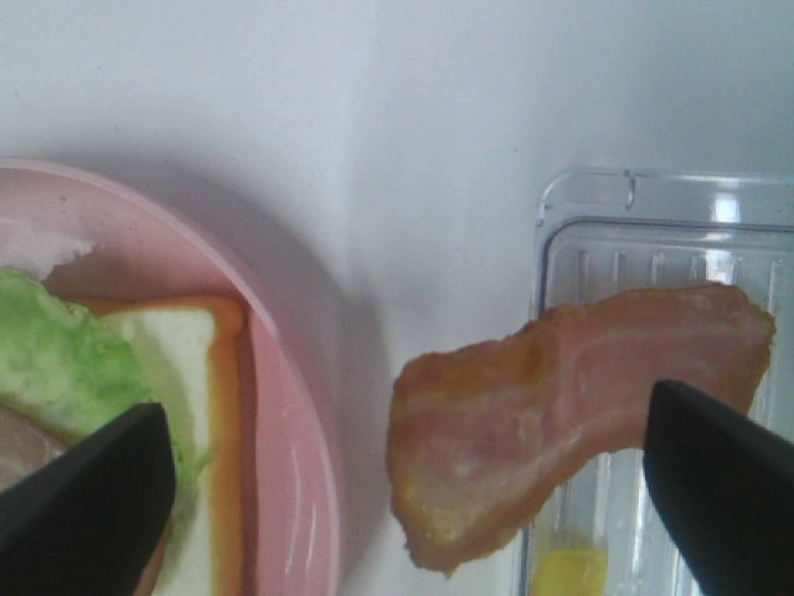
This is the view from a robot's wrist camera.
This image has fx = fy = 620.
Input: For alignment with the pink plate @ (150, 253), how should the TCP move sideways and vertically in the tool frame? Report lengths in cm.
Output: Left: 7.9 cm; up: 0.6 cm.
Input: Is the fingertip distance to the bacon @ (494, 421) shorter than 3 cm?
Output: Yep.
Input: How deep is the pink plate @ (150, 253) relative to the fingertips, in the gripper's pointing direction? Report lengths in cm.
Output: About 9.4 cm.
